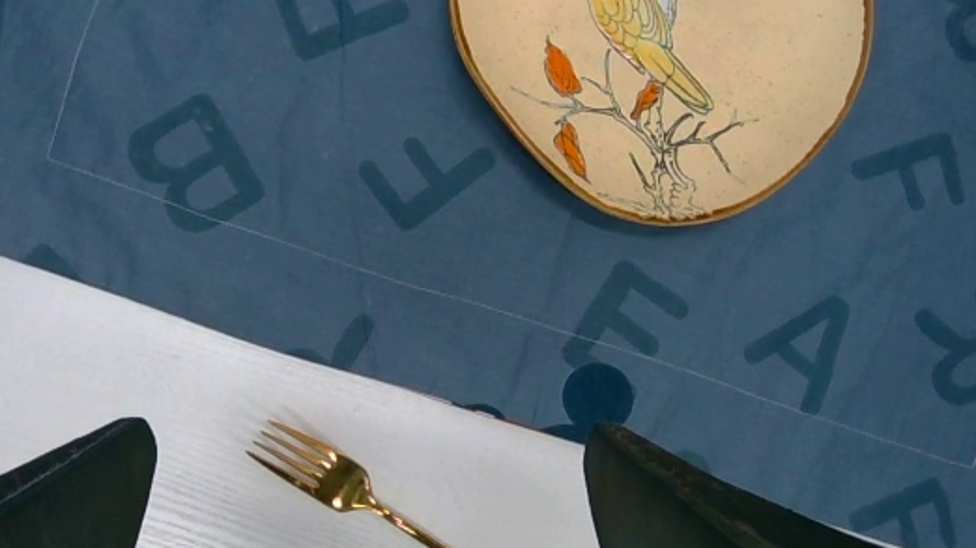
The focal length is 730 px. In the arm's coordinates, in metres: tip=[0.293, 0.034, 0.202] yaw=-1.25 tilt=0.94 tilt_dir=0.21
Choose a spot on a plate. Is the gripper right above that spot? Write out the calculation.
Plate: pixel (660, 51)
Spot straight below the gripper: (324, 407)
Gap right in the image ~ 0.157 m
Gap up in the image ~ 0.169 m
Image right, in the arm's axes = (cos(yaw), sin(yaw)) = (cos(-1.25), sin(-1.25)) = (0.315, -0.949)
Image up, in the arm's axes = (-sin(yaw), cos(yaw)) = (0.949, 0.315)
Move = gap right * image right + gap up * image up = 0.157 * (0.315, -0.949) + 0.169 * (0.949, 0.315) = (0.210, -0.096) m
Target = tip + move = (0.293, 0.034) + (0.210, -0.096) = (0.503, -0.062) m
Distance to move = sqrt(0.210**2 + (-0.096)**2) = 0.231 m
Lined up (within 0.02 m)? 0.231 >= 0.02, so no
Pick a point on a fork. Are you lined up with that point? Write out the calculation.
Fork: pixel (432, 543)
Spot straight below the gripper: (324, 407)
Gap right in the image ~ 0.051 m
Gap up in the image ~ -0.063 m
Image right, in the arm's axes = (cos(yaw), sin(yaw)) = (cos(-1.25), sin(-1.25)) = (0.315, -0.949)
Image up, in the arm's axes = (-sin(yaw), cos(yaw)) = (0.949, 0.315)
Move = gap right * image right + gap up * image up = 0.051 * (0.315, -0.949) + (-0.063) * (0.949, 0.315) = (-0.044, -0.068) m
Target = tip + move = (0.293, 0.034) + (-0.044, -0.068) = (0.249, -0.034) m
Distance to move = sqrt((-0.044)**2 + (-0.068)**2) = 0.081 m
Lined up (within 0.02 m)? 0.081 >= 0.02, so no
